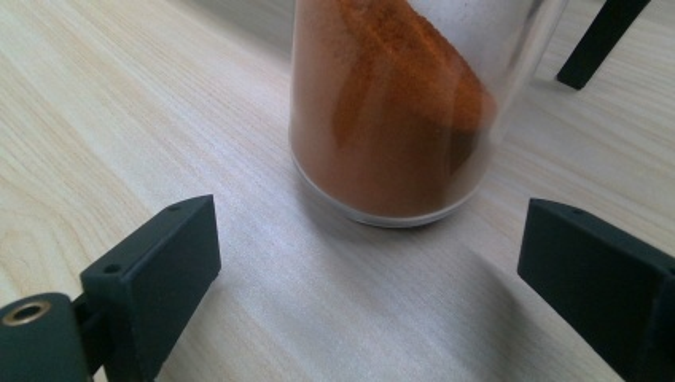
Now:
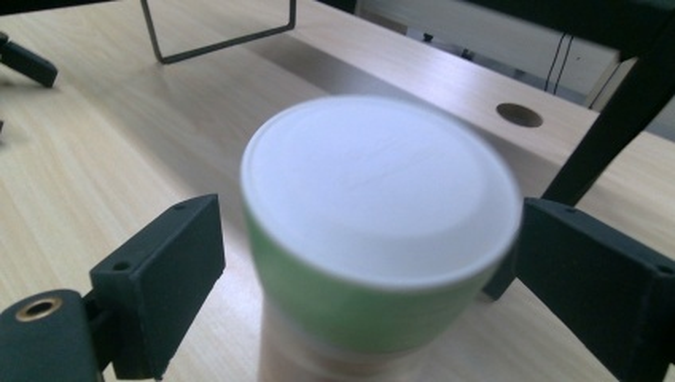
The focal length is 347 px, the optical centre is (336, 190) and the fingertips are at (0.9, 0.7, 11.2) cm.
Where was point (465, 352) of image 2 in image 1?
[549, 139]
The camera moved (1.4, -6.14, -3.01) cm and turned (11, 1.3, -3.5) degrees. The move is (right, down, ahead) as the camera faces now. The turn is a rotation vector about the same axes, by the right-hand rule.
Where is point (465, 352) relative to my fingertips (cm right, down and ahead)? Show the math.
Match in image 1: (549, 139)
Lens distortion: small
Without the rotation = (549, 139) rotated by (-11, -1.3, 3.5) degrees = (538, 219)
Shift in y = 219 − 352 = -133 px
Pixels from centre = 219 − 190 = 29 px
Depth = (focal length × move down − pixels from centre × move ahead) / shift = (347 × (-6.14) − 29 × (-3.01)) / (-133) = (-2130.58 − (-87.29)) / (-133) = -2043.29 / (-133) = 15.4 cm
Right of the camera = (x − centre x) × depth / focal length = (465 − 336) × 15.4 / 347 = 5.7 cm
Down from the camera = (y − centre y) × depth / focal length = (352 − 190) × 15.4 / 347 = 7.2 cm
Offset = (right, down, depth) − fingertips = (5.7, 7.2, 15.4) − (0.9, 0.7, 11.2) = (4.8, 6.5, 4.2) cm
Would closing now pinch that exact spot? no
